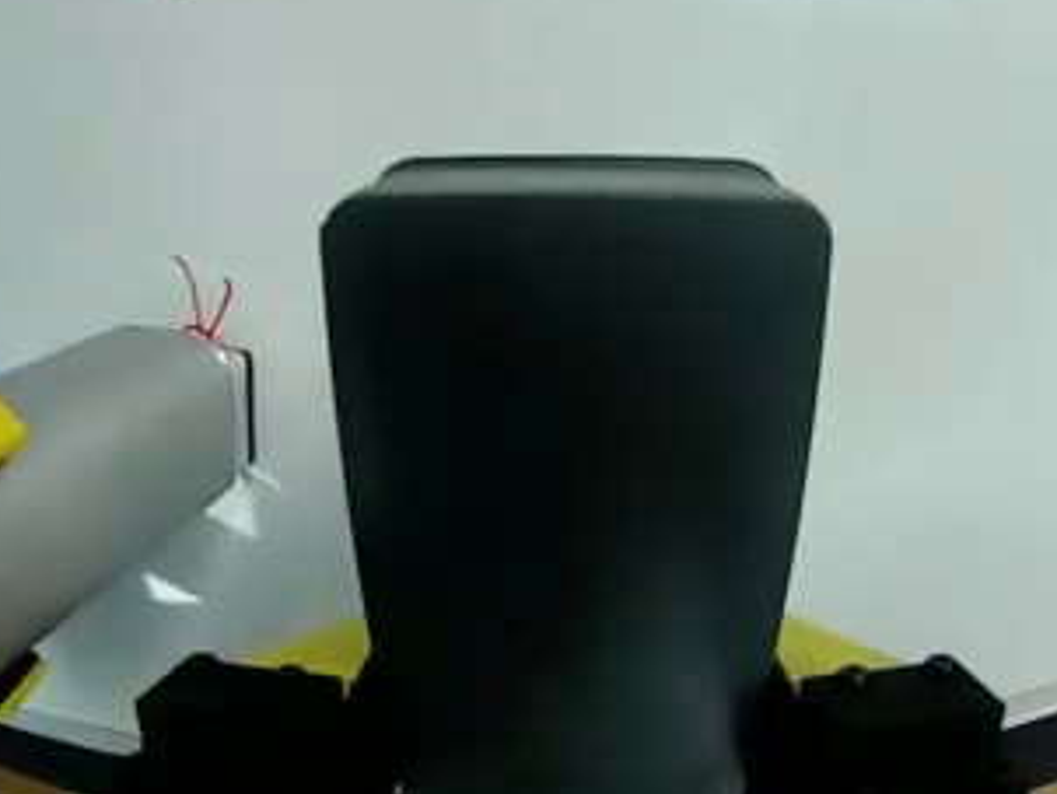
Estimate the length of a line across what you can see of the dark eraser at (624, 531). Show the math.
Physical size ≈ 5.1 cm
Edge pixels: (351, 531), (796, 531)
Size in pixels = 796 − 351 = 445 px
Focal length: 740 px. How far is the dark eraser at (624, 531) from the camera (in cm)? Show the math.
Distance = focal length × physical size ÷ size in pixels = 740 × 5.1 ÷ 445 = 8.5 cm
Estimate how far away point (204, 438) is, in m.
0.177
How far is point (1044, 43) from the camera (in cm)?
16.5
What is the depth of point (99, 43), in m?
0.190
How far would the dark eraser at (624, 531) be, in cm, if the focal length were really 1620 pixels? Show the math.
Distance = focal length × physical size ÷ size in pixels = 1620 × 5.1 ÷ 445 = 18.6 cm
